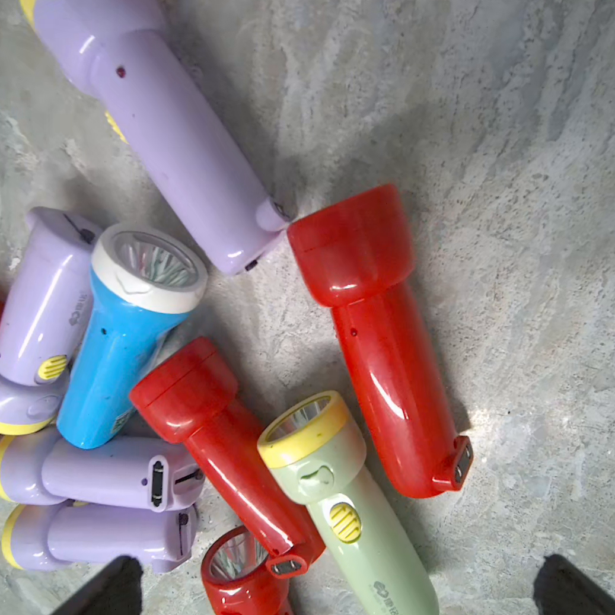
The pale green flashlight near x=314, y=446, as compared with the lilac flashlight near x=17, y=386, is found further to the right in the image.
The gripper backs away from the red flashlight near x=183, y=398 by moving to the right.
